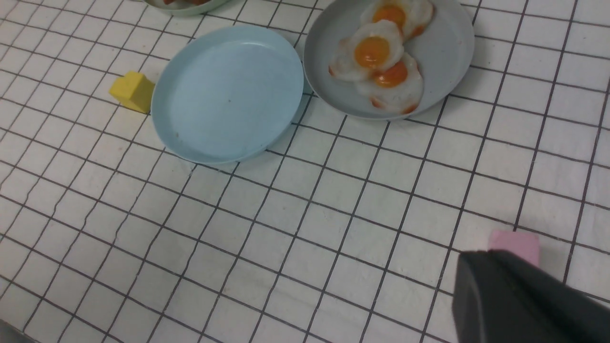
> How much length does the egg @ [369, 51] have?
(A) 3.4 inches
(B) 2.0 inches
A
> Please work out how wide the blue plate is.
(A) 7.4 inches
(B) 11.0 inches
A
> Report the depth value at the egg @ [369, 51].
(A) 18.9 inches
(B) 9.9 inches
A
